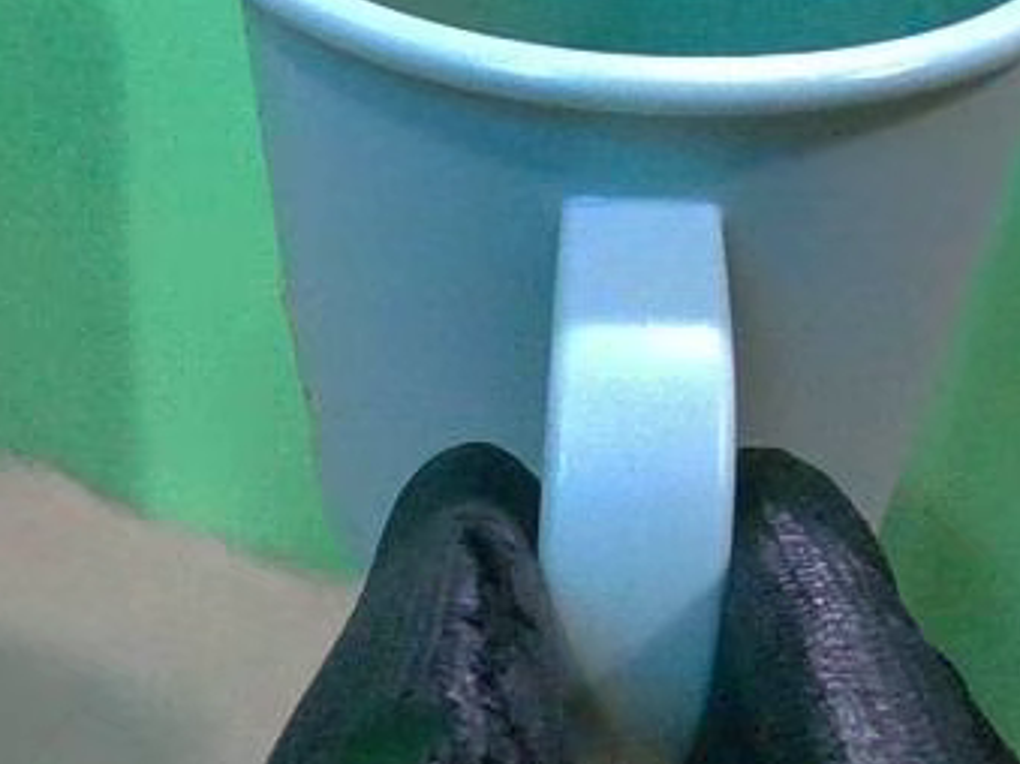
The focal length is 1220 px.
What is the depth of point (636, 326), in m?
0.080
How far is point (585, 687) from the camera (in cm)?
7.6
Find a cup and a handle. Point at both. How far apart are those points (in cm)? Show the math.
Cup: pixel (666, 124), depth ≈ 8.4 cm
Handle: pixel (639, 467), depth ≈ 7.5 cm
Gap across the image ≈ 2.3 cm
Depth gap = 8.4 − 7.5 = 0.9 cm
Distance = √(gap across the image² + depth gap²) = √(2.3² + 0.9²) = 2.5 cm
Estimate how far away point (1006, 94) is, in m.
0.098
